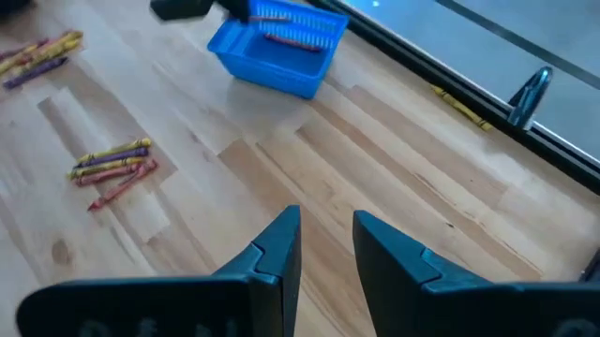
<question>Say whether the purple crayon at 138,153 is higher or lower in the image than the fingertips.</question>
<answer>Higher.</answer>
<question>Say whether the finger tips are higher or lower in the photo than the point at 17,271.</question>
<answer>Higher.</answer>
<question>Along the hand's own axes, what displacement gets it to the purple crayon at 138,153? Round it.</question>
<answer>22 cm left, 6 cm down, 27 cm forward.</answer>
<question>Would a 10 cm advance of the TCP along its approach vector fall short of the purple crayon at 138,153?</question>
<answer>Yes.</answer>
